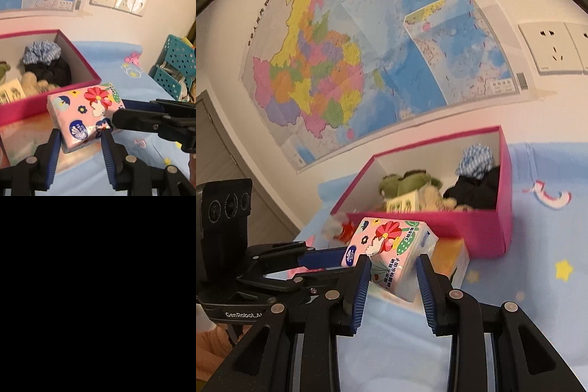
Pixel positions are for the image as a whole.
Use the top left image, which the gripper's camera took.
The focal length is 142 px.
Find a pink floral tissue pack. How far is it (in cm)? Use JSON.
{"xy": [84, 114], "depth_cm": 12.5}
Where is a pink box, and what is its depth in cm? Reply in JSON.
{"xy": [63, 103], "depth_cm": 12.6}
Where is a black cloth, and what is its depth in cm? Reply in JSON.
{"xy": [52, 70], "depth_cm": 27.7}
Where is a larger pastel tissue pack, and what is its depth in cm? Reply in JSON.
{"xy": [31, 137], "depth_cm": 17.1}
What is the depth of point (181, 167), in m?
0.241
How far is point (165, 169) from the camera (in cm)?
6.5
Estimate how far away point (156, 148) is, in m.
0.268
